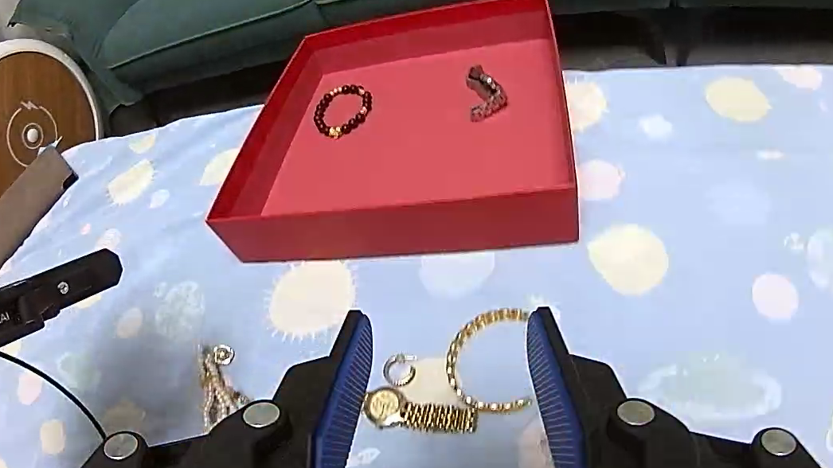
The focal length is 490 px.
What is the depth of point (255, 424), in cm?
7.2
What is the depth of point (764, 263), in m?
0.24
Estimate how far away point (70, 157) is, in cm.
57.6
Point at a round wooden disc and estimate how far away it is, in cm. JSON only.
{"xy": [37, 98], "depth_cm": 92.5}
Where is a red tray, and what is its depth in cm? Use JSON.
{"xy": [417, 181], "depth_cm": 35.1}
